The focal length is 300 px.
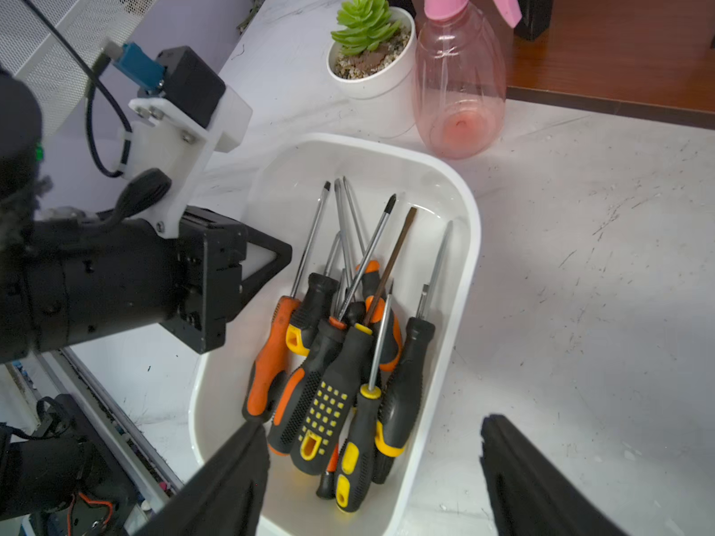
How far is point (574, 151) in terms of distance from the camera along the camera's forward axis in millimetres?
266

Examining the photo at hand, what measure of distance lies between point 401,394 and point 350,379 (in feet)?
0.113

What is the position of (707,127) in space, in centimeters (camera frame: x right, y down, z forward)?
(28.3, -10.6, 22.7)

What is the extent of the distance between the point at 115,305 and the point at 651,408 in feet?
1.066

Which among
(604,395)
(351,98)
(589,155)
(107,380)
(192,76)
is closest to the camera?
(192,76)

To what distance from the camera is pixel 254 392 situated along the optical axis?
24.8 cm

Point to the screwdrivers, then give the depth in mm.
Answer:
(348, 349), 208 mm

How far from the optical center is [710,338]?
7.45 inches

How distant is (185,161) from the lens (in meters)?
0.180

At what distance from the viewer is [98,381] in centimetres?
40.8

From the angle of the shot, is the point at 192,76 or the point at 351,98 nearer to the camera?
the point at 192,76

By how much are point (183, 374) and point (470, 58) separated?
413 mm

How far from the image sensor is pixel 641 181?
236 millimetres

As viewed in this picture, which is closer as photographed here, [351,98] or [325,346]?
[325,346]

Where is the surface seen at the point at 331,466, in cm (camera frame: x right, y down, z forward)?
(-1.7, 12.7, 21.0)

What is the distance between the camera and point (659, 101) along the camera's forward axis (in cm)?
23.6

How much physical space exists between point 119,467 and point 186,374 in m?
0.111

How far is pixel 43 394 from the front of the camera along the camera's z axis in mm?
439
